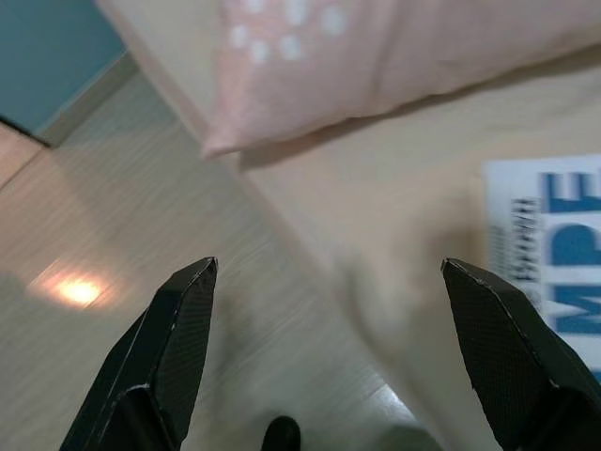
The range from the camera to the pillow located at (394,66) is 10.0 inches.
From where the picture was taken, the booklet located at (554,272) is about 7.2 inches away.
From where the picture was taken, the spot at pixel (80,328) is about 37.0 inches away.
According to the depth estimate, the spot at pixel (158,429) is 2.8 inches from the camera.
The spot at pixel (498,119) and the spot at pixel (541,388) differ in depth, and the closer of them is the spot at pixel (541,388).
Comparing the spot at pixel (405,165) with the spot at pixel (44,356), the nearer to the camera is the spot at pixel (405,165).
